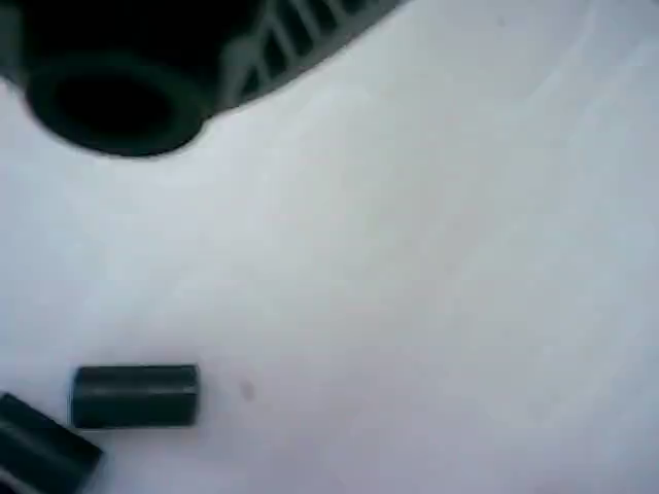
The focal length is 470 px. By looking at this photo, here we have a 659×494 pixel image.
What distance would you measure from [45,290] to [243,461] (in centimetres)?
16.1

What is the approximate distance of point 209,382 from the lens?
29.0cm

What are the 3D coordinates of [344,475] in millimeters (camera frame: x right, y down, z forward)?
(13, 145, 288)

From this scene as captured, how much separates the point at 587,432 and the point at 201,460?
0.813 ft

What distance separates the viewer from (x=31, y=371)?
0.920 feet

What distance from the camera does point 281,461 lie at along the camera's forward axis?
11.28 inches

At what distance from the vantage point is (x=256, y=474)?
284 millimetres

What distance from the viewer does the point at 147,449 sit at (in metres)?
0.280

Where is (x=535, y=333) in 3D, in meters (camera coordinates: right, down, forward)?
(0.143, 0.063, 0.315)

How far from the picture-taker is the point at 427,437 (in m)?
0.297

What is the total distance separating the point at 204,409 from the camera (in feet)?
0.942

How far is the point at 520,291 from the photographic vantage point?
0.319 m
